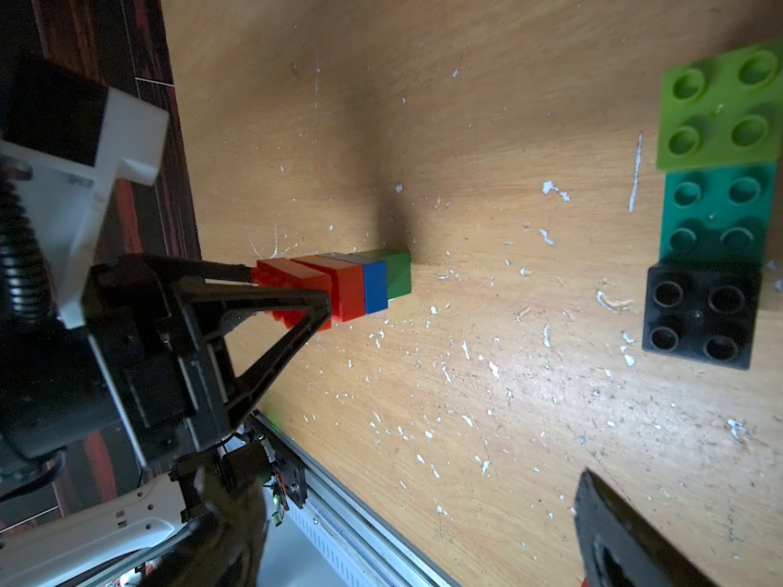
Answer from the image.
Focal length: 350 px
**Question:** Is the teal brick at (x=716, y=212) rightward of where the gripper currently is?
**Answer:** Yes

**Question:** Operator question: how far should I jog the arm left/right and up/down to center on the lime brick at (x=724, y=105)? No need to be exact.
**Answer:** Right 4 inches, up 3 inches

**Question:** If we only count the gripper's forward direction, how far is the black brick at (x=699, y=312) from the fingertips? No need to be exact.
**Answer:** 2 inches

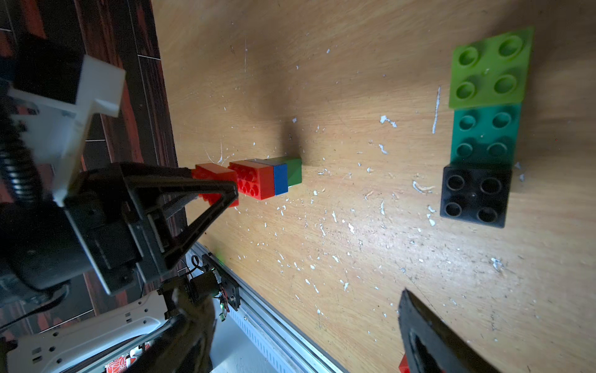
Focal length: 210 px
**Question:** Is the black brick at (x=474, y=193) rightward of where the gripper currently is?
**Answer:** Yes

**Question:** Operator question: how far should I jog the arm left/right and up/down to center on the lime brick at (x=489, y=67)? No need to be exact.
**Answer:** Right 4 inches, up 4 inches

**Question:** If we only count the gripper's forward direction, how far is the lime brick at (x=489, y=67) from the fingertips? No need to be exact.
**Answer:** 2 inches

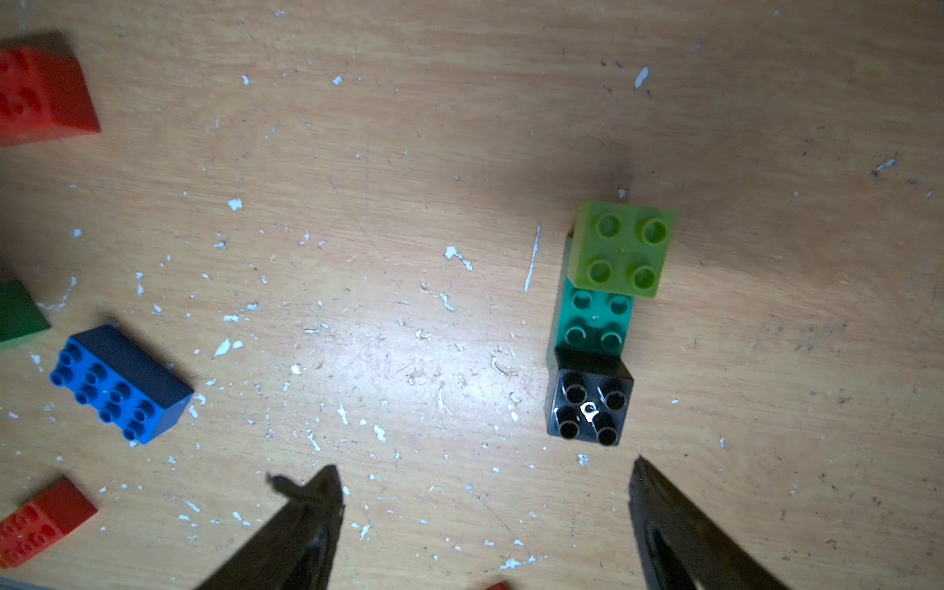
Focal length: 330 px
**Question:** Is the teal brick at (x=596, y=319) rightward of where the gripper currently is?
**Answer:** Yes

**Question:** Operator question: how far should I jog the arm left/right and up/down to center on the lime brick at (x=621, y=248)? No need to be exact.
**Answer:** Right 2 inches, up 2 inches

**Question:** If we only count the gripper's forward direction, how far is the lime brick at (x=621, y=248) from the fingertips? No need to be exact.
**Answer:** 2 inches

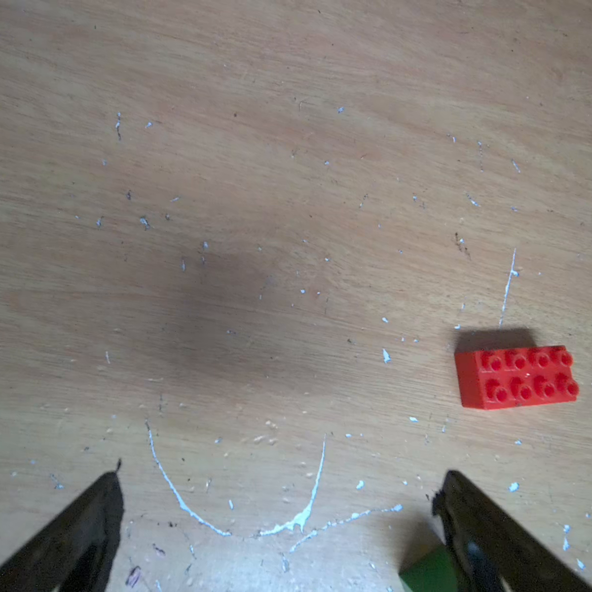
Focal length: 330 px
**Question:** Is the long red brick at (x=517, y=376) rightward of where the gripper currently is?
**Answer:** Yes

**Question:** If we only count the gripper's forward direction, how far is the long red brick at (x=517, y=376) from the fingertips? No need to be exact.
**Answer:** 4 inches

